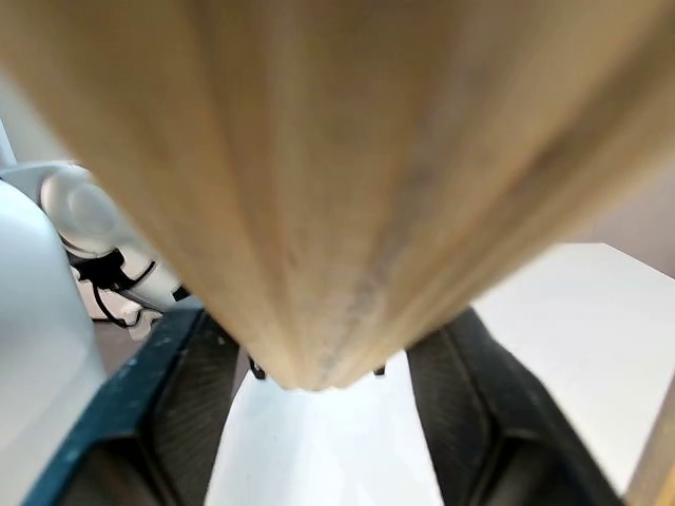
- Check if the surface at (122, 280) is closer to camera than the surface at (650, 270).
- yes
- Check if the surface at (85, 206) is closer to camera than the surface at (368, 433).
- yes
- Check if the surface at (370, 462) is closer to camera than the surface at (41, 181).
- no
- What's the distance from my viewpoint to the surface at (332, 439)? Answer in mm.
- 350 mm.
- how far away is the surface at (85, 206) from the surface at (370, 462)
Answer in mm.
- The distance is about 350 mm.
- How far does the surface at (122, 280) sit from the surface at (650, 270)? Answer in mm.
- I'd say 906 mm.
